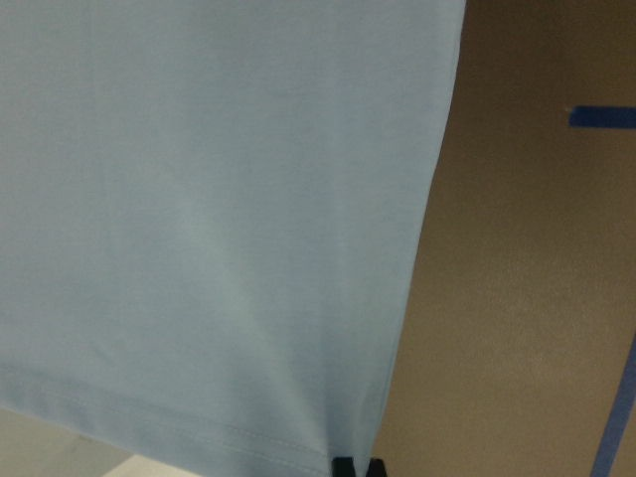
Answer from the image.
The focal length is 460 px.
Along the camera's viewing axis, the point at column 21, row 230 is 25 centimetres out.
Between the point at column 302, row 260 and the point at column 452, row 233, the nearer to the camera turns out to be the point at column 302, row 260.
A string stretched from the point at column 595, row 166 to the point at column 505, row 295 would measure 8 centimetres.
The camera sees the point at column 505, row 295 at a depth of 26 centimetres.
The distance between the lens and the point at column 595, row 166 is 22 centimetres.
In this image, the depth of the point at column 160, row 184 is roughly 23 centimetres.
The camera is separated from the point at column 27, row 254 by 25 centimetres.
